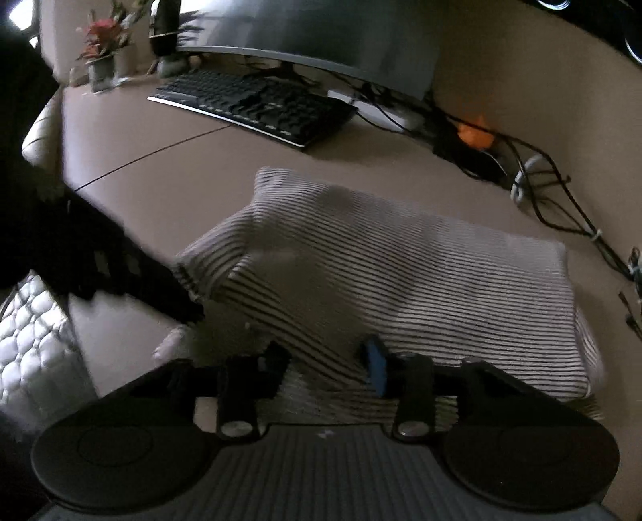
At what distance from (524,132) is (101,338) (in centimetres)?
56.1

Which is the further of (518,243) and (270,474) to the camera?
(518,243)

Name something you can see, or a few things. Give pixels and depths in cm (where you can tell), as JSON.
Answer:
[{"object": "flower vase", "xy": [100, 53]}, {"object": "black keyboard", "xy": [256, 103], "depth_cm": 40.7}, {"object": "curved monitor", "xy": [321, 32], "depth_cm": 35.7}, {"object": "garment", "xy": [401, 271], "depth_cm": 19.4}]

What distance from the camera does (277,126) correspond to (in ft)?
1.16

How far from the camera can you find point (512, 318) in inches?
7.17

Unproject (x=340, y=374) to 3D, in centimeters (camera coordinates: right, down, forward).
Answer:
(0.7, 5.3, 14.8)

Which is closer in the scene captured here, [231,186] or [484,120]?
[231,186]

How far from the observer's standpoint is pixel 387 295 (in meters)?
0.18

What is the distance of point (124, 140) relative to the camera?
0.36 m

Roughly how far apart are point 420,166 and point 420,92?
102 millimetres

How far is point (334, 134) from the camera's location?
408mm

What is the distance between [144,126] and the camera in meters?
0.40

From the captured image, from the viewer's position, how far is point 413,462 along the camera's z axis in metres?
0.05

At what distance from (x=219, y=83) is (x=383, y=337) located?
0.52m

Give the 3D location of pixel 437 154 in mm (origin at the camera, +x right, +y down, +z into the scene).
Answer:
(167, -179, 405)

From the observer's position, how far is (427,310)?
0.592ft

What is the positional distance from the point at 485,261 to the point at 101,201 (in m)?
0.40

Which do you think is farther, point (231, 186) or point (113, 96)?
point (113, 96)
